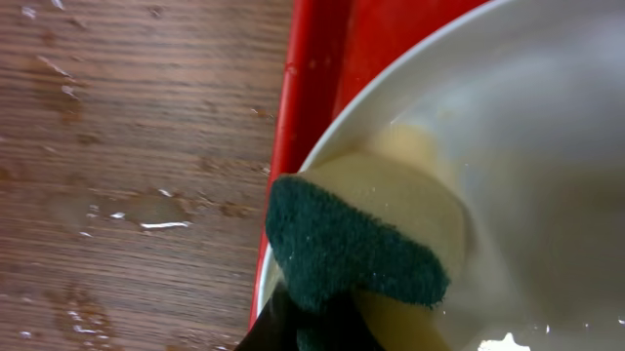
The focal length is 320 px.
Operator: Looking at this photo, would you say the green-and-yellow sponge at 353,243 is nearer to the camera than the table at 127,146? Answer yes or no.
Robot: yes
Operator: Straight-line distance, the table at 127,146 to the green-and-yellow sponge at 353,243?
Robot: 88 mm
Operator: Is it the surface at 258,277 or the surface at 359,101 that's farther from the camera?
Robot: the surface at 258,277
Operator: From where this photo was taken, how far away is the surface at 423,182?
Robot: 92 mm
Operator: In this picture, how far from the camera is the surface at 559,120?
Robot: 86 mm
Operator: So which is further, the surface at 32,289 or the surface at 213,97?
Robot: the surface at 32,289
